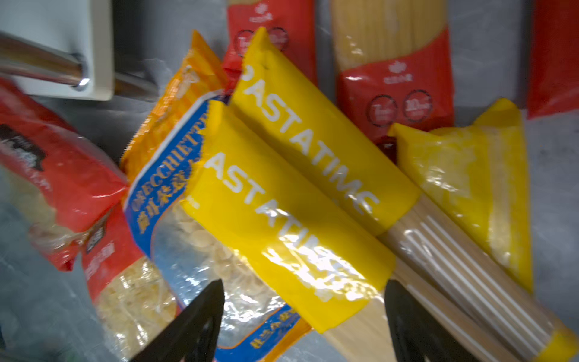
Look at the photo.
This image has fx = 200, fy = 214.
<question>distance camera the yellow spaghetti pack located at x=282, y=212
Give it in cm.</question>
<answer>12.9 centimeters</answer>
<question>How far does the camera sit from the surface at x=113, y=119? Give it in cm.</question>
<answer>26.5 centimeters</answer>
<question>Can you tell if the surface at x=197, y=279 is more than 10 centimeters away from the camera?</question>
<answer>yep</answer>
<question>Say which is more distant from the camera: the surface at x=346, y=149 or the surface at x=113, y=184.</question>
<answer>the surface at x=113, y=184</answer>
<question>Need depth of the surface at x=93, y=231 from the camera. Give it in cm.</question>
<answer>24.7 centimeters</answer>
